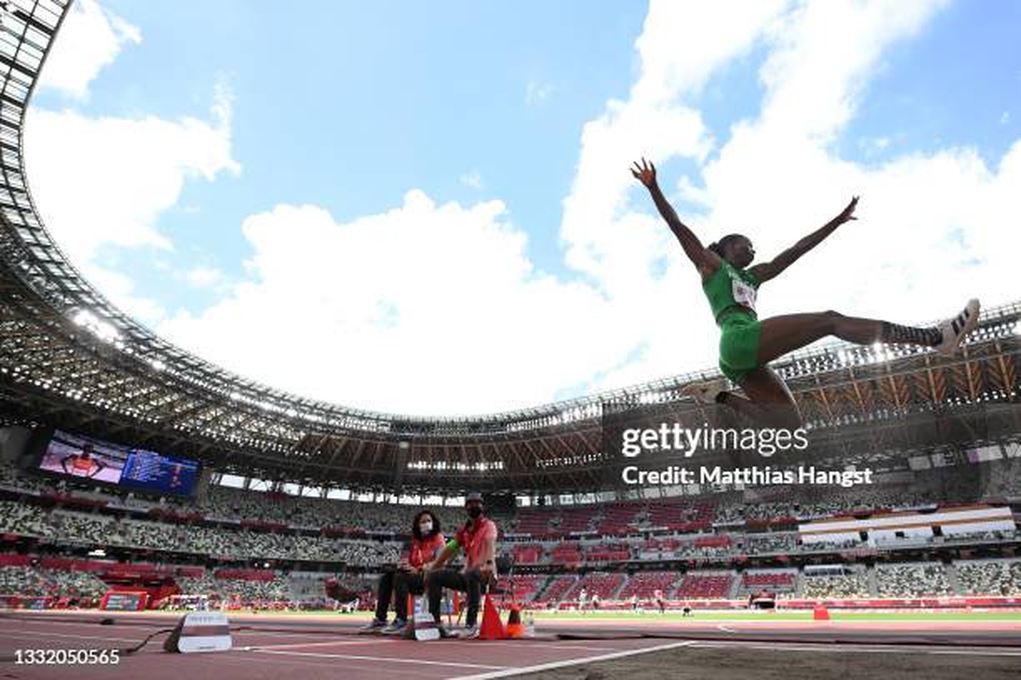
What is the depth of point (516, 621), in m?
6.109
